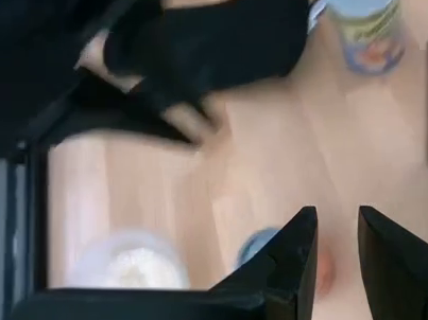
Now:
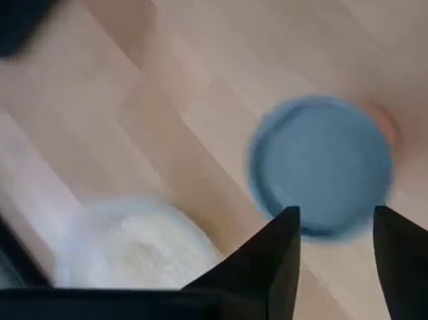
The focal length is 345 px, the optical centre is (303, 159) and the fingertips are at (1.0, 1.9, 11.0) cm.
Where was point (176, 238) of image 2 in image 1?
[166, 275]
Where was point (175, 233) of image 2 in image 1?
[167, 271]
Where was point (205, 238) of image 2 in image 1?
[186, 282]
